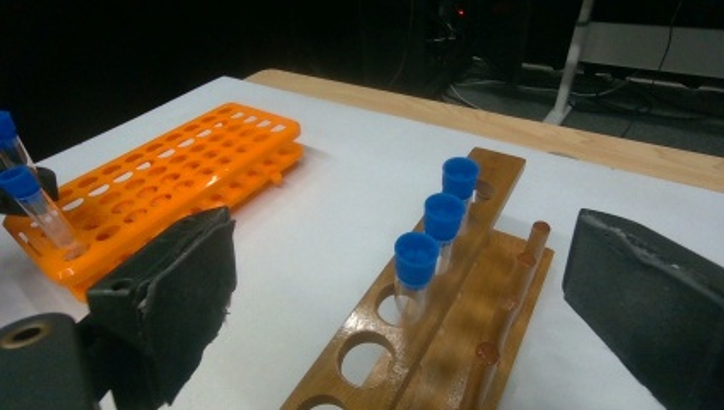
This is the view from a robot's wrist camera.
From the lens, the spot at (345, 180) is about 38.3 cm away.
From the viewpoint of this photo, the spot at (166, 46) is 119.9 cm away.
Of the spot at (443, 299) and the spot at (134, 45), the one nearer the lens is the spot at (443, 299).
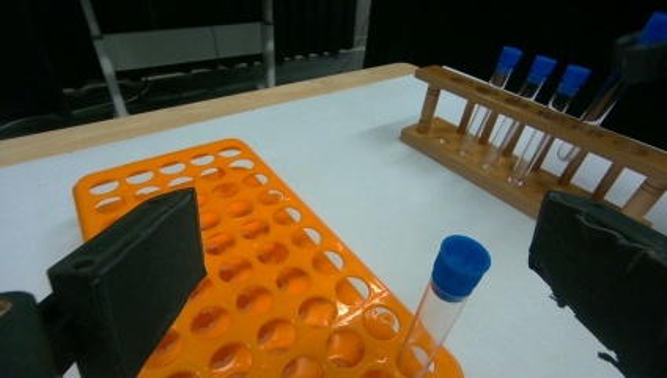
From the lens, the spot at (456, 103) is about 51.4 cm away.
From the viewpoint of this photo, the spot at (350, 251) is 20.0 cm away.
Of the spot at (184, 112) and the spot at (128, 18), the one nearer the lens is the spot at (184, 112).
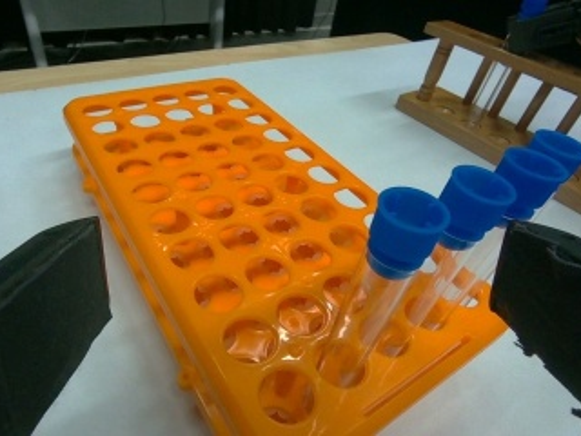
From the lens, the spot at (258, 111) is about 26.5 cm away.
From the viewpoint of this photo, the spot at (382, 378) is 13.3 cm away.
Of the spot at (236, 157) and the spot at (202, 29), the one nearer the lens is the spot at (236, 157).
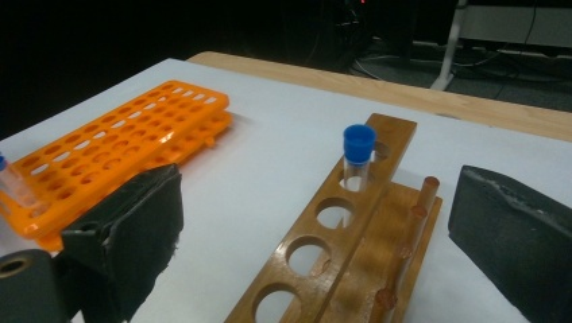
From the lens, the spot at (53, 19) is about 95.0 cm away.
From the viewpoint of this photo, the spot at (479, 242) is 7.7 cm away.
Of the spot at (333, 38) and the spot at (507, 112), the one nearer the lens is the spot at (507, 112).
